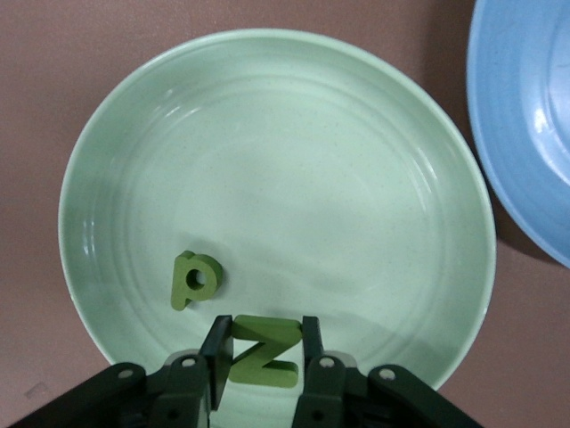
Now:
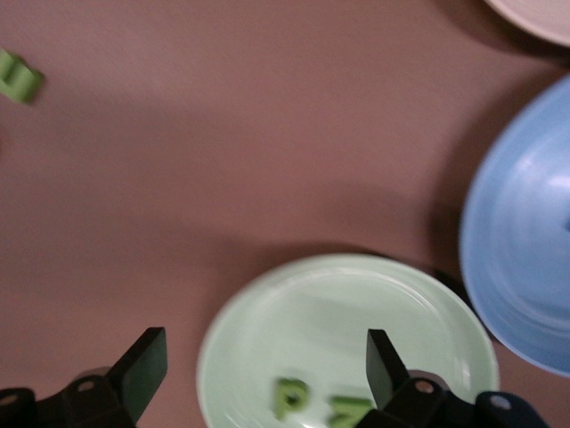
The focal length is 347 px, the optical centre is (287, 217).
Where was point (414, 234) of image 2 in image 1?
[401, 44]
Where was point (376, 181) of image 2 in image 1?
out of view
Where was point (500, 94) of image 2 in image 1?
out of view
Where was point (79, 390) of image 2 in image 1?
on the gripper
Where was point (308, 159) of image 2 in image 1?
out of view
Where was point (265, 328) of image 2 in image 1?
[169, 171]
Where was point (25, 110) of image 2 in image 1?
out of view
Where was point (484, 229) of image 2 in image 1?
[514, 29]
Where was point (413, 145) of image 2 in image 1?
out of view
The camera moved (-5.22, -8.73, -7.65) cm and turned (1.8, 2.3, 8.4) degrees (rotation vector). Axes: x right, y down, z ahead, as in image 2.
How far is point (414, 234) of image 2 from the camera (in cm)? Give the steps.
Same point in image 1: (401, 44)
Lens distortion: small
With the camera's turn undone = (401, 44) rotated by (-1.8, -2.3, -8.4) degrees = (359, 46)
Shift in y = 46 - 234 = -188 px
Pixels from centre = 46 - 217 = -171 px
Depth = (focal length * move down - pixels from centre * move ahead) / shift = (347 * (-8.73) - (-171) * (-7.65)) / (-188) = (-3029.31 - 1308.15) / (-188) = -4337.46 / (-188) = 23.1 cm
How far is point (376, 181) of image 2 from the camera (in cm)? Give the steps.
Same point in image 1: out of view, so can't triangulate
Depth by eye ≈ 22.3 cm
